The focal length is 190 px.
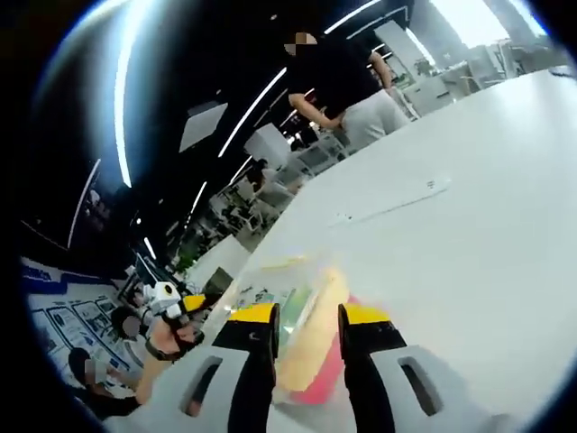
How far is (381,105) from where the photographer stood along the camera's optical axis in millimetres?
973

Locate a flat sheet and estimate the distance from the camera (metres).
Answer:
[396, 200], 0.364 metres

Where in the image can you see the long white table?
(469,207)

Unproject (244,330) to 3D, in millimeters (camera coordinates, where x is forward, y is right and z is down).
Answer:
(74, -29, 52)

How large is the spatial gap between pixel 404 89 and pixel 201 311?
124.45 inches

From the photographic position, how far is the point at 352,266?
31.2cm

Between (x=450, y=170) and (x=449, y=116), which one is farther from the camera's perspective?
(x=449, y=116)

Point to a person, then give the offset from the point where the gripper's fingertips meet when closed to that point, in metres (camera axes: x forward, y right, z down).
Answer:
(347, 76), offset (0.764, 0.233, -0.913)

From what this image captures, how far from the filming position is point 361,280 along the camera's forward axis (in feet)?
0.90

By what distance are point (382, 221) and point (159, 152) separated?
13.008 feet

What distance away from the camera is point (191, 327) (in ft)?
1.00

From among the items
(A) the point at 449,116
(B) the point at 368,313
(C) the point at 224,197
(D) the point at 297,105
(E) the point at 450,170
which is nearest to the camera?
(B) the point at 368,313

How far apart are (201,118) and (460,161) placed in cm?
366.1

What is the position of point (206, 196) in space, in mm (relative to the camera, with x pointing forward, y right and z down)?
(4980, -2948, -662)

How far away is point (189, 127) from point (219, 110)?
0.68 meters

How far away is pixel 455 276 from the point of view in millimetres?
161

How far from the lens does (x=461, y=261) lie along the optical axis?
0.17 m

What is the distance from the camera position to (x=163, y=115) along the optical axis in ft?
6.72

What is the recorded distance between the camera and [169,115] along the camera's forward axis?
2.16 m

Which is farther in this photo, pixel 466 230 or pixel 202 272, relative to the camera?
pixel 202 272
